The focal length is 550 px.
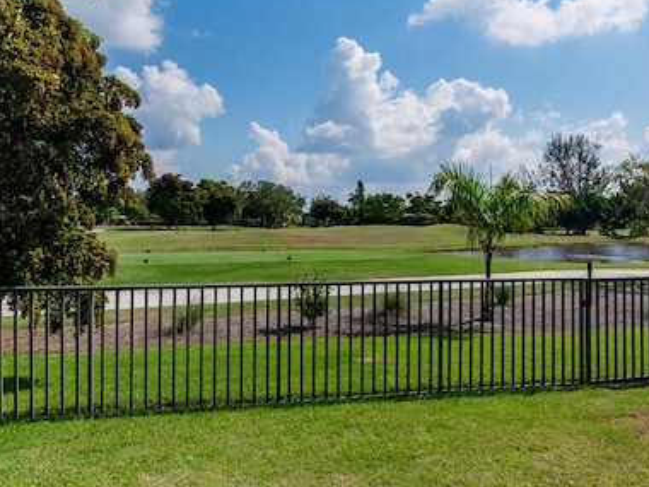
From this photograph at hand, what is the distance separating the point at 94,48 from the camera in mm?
7371

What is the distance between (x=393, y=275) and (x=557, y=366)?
10453 millimetres

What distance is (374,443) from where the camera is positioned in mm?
4388

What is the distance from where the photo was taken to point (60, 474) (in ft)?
13.6

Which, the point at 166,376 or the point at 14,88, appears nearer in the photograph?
the point at 14,88

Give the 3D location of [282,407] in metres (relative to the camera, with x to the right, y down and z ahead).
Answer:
(-0.36, 1.55, 5.39)

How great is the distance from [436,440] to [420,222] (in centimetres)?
6280

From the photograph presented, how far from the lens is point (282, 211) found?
71.3 metres

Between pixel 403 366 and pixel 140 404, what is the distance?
3047mm

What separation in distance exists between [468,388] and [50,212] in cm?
492

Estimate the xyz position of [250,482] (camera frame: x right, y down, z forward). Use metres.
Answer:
(-0.47, 1.60, 3.83)

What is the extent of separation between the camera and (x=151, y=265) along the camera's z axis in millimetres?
21259

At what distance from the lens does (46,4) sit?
19.1 ft

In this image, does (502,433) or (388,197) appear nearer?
(502,433)

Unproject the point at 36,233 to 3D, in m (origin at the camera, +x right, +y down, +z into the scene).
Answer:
(-3.09, -0.12, 6.51)

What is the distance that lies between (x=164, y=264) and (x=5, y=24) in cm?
1764

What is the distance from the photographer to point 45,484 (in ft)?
13.1

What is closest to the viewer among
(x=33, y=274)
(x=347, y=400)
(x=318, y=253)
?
(x=347, y=400)

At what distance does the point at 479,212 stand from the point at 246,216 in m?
64.6

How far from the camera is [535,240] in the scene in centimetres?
3880

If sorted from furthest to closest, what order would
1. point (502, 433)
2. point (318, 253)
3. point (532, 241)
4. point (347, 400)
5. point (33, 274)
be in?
point (532, 241), point (318, 253), point (33, 274), point (347, 400), point (502, 433)

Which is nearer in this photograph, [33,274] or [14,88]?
[14,88]

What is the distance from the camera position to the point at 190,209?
65983 mm
